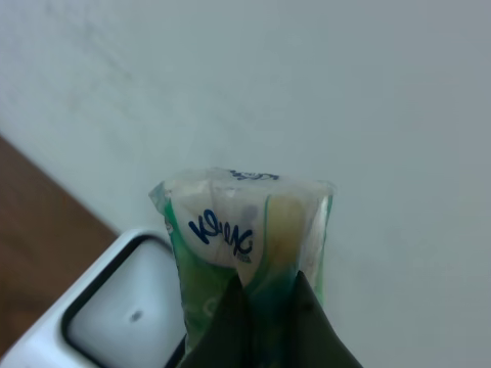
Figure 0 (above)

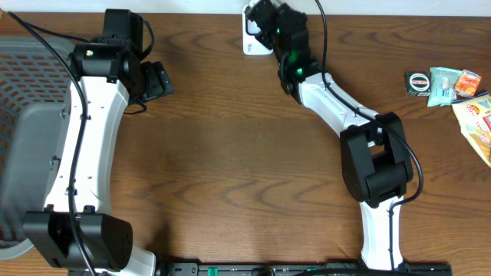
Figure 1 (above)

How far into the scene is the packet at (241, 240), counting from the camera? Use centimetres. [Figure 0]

The z-distance from the camera to the packet at (241, 240) is 8.8 cm.

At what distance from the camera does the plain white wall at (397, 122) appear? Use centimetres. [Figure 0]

The image puts the plain white wall at (397, 122) at a depth of 19.2 cm.

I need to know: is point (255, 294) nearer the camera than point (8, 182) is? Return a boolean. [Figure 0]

True

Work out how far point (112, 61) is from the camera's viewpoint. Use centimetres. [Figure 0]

Measured from the camera, point (112, 61) is 23.9 cm away.

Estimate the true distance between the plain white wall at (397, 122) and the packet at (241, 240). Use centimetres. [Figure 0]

A string stretched from the plain white wall at (397, 122) to the packet at (241, 240) would measure 14.8 cm.

